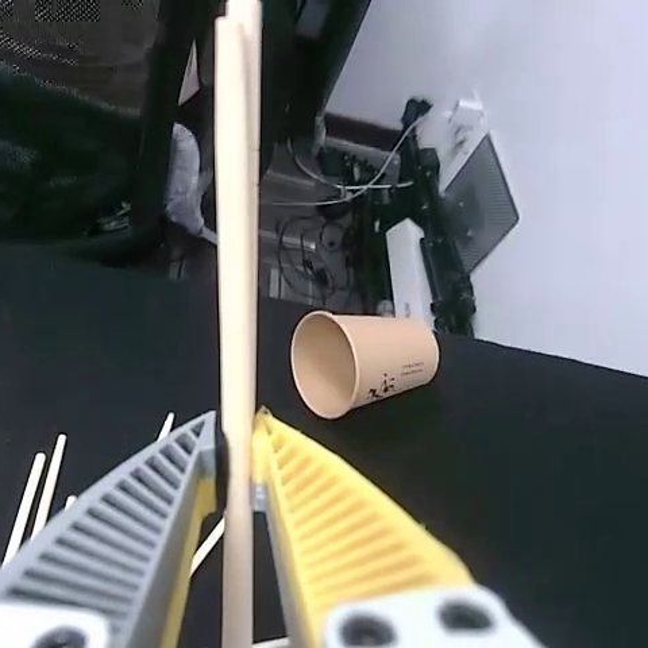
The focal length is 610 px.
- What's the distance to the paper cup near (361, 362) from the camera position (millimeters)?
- 388 millimetres
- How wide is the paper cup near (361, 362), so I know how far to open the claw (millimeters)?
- 60 millimetres
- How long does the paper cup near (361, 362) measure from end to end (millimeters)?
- 105 millimetres
